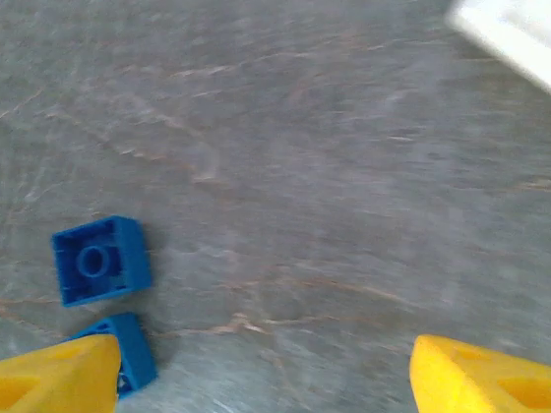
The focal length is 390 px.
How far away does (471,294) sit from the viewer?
0.511ft

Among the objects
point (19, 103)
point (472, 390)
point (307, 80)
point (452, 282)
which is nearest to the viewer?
point (472, 390)

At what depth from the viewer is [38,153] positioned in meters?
0.194

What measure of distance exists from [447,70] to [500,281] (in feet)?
0.301

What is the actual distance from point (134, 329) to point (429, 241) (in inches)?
5.16

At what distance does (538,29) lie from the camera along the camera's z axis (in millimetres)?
130

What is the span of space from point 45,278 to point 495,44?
0.715 ft

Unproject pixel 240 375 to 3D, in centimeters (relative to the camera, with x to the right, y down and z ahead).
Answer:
(-1.5, 7.3, 16.4)

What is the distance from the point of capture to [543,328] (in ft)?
0.493

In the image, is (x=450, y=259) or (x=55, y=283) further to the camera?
(x=55, y=283)

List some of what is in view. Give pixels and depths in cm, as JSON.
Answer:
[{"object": "one-stud blue brick", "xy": [101, 260], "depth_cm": 16.4}]

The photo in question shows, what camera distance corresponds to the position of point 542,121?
0.161 metres

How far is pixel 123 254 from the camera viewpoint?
0.155 meters

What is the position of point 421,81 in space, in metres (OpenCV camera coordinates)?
(0.064, -0.055, 0.170)

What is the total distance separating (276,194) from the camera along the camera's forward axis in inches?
6.80

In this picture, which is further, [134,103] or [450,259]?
[134,103]

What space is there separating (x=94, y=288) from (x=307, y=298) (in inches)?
3.59

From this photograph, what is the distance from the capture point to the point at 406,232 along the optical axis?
0.162 meters
